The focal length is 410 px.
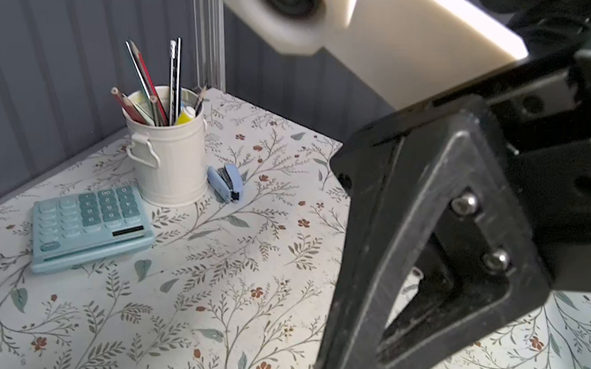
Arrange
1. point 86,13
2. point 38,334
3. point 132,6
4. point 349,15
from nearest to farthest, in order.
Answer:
point 349,15, point 38,334, point 86,13, point 132,6

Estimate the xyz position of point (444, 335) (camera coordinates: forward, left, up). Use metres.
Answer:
(0.116, -0.045, -0.043)

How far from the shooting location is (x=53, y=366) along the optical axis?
37.3cm

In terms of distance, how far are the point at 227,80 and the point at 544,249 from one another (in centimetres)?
78.6

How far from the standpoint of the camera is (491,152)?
11.7 cm

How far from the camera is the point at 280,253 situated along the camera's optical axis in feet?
1.661

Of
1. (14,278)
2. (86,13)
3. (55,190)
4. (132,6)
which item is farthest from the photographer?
(132,6)

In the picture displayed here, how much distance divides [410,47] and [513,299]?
81 mm

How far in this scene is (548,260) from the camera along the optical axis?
4.96 inches

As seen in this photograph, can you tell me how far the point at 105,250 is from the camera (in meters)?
0.424

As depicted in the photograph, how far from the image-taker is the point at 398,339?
0.394 ft

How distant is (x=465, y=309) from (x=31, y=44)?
1.939 ft

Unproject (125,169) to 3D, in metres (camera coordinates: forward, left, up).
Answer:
(0.603, 0.243, 0.017)

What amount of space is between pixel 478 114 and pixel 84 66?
618 millimetres

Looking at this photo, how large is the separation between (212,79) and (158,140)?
0.386 m

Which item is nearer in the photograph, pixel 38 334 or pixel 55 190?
pixel 38 334

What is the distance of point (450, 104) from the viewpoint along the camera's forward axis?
0.126m

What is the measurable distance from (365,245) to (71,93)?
1.981 feet

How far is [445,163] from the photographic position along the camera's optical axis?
0.369ft

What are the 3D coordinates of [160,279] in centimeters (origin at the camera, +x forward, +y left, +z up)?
(45.9, 15.2, -10.3)

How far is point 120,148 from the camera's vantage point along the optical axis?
638mm

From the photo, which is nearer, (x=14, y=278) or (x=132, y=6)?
(x=14, y=278)

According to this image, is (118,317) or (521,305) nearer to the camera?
(521,305)
